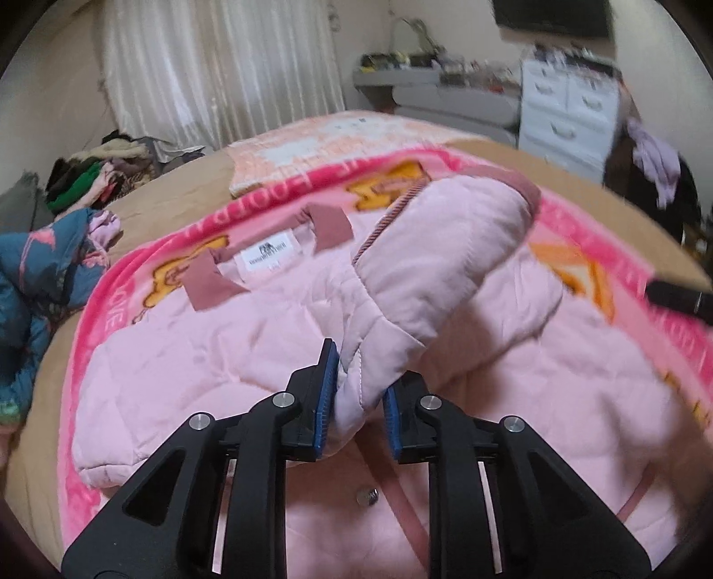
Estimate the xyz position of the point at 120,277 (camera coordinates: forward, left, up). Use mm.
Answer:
(405, 481, 13)

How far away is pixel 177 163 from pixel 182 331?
220.3 cm

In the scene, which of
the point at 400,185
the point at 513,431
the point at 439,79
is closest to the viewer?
the point at 513,431

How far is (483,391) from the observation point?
0.581ft

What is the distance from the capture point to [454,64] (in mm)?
1466

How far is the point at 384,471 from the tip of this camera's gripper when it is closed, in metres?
0.092

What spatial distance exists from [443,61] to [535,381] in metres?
2.329

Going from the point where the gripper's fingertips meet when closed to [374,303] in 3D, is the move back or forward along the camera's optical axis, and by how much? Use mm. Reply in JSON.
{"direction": "back", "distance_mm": 26}

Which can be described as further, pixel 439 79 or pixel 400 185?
pixel 439 79

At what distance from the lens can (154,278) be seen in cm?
39.8

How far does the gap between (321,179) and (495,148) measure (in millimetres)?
526

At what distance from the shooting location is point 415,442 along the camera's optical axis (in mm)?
65

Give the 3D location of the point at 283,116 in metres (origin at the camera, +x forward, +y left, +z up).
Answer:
(2.163, 0.677, 1.557)

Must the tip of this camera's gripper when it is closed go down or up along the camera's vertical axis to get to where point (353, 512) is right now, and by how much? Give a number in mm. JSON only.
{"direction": "down", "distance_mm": 110}

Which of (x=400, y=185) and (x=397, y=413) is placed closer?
(x=397, y=413)

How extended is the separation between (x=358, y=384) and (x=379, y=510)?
0.113 meters

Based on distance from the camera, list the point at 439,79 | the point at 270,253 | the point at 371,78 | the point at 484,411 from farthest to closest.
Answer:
the point at 371,78
the point at 439,79
the point at 270,253
the point at 484,411

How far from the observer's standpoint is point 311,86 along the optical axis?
2.071m

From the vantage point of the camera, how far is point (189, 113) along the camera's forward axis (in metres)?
1.724

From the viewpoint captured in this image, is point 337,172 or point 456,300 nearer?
point 456,300

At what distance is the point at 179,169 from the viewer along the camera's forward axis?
3.678 feet

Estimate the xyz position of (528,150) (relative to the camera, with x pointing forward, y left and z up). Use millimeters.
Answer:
(1132, -923, 712)

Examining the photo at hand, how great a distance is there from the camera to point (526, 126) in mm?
1066

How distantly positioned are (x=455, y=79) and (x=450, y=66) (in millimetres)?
128

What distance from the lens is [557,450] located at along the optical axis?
0.412 feet

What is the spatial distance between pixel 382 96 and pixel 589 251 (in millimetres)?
2626

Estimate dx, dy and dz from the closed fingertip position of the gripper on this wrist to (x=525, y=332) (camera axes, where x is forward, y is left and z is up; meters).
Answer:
(0.063, -0.140, -0.006)
